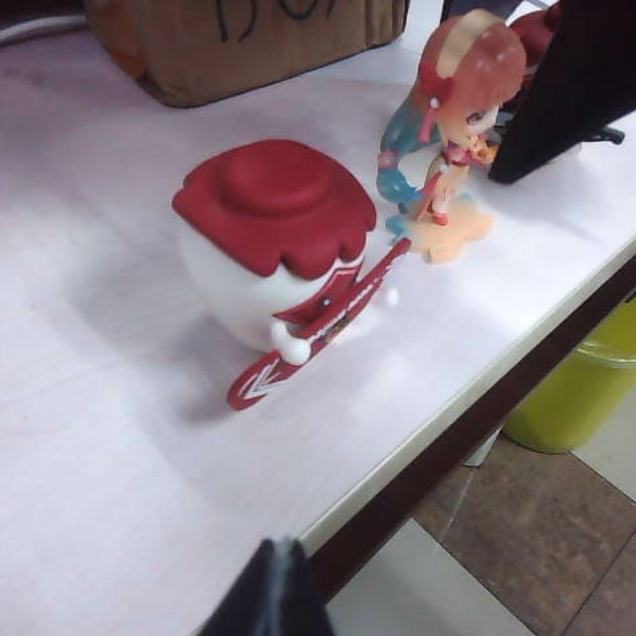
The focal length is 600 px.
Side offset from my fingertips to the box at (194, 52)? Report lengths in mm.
73 mm left.
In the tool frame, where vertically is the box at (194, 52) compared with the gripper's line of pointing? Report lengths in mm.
48 mm up.
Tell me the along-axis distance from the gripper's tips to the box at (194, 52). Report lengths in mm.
Approximately 288 mm.
